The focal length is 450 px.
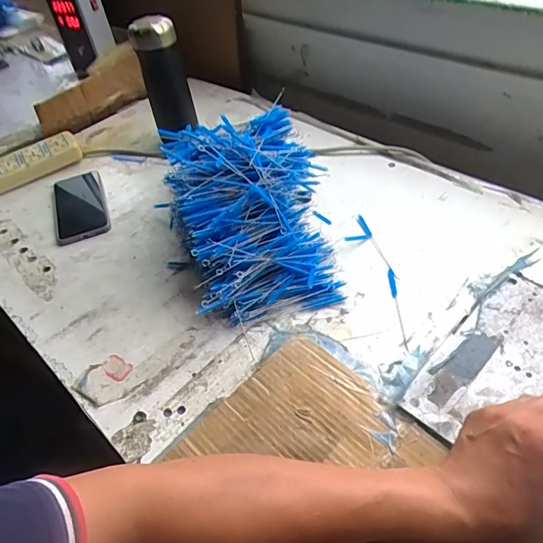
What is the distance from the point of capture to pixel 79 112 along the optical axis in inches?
36.22

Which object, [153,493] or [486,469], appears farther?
[486,469]

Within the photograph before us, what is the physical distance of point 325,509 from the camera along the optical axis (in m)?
0.313

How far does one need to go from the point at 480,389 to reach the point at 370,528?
0.188 meters

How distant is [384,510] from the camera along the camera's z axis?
1.046 ft

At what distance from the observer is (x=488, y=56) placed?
0.665 metres

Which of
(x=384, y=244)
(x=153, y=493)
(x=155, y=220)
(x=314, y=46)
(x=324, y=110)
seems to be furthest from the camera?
(x=324, y=110)

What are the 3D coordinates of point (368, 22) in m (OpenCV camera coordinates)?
(0.168, -0.432, 0.779)

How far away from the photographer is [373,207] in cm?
67.0

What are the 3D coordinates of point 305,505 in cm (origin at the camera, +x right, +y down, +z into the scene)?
(2.3, 16.2, 31.2)

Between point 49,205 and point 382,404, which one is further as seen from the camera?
point 49,205

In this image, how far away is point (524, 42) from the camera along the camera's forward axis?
62.1 cm

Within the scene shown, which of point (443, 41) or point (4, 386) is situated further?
point (4, 386)

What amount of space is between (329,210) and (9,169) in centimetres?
57.0

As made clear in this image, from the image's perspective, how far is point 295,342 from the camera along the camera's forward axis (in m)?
0.502

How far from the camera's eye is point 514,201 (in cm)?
63.6

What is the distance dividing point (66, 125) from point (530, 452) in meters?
0.981

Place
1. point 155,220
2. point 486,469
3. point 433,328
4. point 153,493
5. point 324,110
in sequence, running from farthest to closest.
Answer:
point 324,110 > point 155,220 > point 433,328 > point 486,469 > point 153,493

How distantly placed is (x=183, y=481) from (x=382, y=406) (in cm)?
22.1

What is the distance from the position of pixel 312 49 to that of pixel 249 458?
2.609 feet

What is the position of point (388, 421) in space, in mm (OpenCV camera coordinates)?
(112, 143, 430)

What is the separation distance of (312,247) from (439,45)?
441mm

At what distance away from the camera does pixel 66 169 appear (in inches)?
31.81
